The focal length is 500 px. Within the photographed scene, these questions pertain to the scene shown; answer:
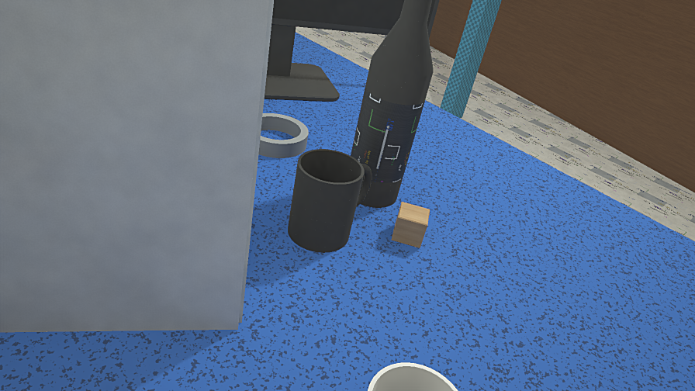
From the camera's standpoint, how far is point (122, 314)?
429 mm

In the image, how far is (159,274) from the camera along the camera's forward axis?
16.17 inches

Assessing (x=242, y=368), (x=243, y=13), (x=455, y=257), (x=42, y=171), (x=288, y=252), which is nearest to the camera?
(x=243, y=13)

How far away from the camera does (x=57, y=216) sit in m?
0.364

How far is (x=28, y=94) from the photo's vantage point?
31.2 cm

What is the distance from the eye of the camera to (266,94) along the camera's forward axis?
2.930 feet

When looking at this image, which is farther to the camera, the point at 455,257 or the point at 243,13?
the point at 455,257

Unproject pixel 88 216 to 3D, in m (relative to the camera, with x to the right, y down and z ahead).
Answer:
(-0.190, 0.015, 0.368)

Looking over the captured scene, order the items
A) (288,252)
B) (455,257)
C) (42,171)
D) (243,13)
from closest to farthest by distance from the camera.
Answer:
(243,13), (42,171), (288,252), (455,257)

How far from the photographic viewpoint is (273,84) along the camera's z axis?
936 millimetres

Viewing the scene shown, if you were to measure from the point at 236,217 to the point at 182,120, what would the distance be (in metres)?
0.090

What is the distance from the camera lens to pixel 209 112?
33.9cm

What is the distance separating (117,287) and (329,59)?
838 mm

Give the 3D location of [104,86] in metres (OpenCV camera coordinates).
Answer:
(-0.153, -0.069, 0.317)

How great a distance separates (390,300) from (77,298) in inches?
11.56

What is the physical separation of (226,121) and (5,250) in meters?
0.195

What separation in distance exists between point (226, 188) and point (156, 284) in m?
0.112

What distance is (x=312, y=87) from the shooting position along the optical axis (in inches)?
37.75

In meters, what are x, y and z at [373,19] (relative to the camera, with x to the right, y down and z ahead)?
(0.049, -0.335, 0.959)

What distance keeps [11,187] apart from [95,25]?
0.134 meters

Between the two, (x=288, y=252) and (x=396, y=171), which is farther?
(x=396, y=171)

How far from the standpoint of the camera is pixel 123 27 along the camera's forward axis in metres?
0.299
